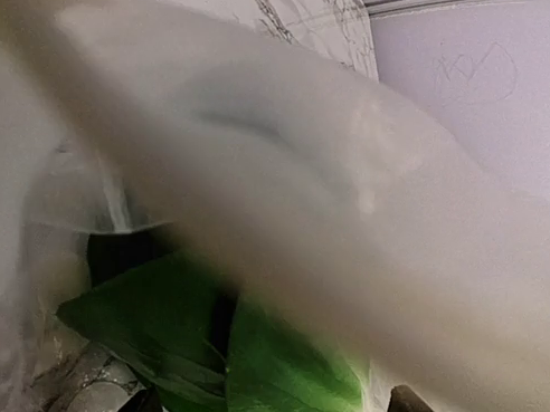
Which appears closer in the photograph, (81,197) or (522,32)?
(81,197)

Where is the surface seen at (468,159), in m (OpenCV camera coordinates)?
(0.324, -0.079, 0.572)

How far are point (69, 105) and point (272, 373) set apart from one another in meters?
0.100

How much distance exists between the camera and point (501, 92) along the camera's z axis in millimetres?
543

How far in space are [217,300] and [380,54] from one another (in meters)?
0.645

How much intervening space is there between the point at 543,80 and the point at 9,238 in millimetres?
714

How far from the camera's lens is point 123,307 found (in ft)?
0.307

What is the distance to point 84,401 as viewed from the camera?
0.094 metres

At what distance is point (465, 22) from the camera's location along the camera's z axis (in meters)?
0.563

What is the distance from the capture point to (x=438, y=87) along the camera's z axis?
590 millimetres

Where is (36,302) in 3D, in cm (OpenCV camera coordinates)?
(-6.5, 2.6, 8.6)

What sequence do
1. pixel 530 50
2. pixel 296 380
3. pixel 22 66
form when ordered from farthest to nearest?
pixel 530 50
pixel 296 380
pixel 22 66

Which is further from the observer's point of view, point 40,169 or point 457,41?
point 457,41

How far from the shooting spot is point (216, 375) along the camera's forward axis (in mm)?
96

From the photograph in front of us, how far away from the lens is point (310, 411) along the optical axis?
11.3 centimetres

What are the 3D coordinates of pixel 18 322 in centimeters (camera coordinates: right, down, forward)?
(-6.7, 3.0, 8.0)

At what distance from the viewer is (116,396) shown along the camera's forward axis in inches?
4.14

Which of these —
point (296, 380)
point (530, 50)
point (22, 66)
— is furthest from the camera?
point (530, 50)

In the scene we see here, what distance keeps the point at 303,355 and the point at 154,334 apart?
0.044 metres

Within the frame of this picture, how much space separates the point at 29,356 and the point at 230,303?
0.193 feet

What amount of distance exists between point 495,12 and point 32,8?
27.99 inches

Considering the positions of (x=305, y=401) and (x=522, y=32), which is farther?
(x=522, y=32)

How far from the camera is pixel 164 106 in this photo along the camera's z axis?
138 millimetres
